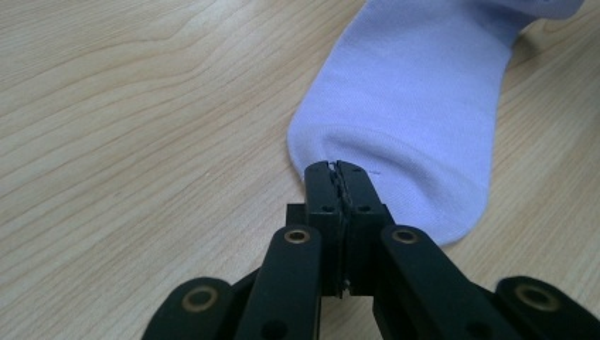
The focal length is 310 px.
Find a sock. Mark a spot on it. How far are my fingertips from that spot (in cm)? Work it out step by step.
Where the fingertips would meet: pixel (326, 190), depth ≈ 11.4 cm
Sock: pixel (394, 116), depth ≈ 11.8 cm
Ahead = object depth − fingertip depth = 11.8 − 11.4 = 0.4 cm
Right of the fingertips ≈ 2.7 cm
Down from the fingertips ≈ -2.8 cm
Total distance = √(ahead² + right² + down²) = √(0.4² + 2.7² + (-2.8)²) = 3.9 cm
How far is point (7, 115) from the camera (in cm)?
12.2
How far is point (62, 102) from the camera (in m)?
0.127
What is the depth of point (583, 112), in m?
0.146
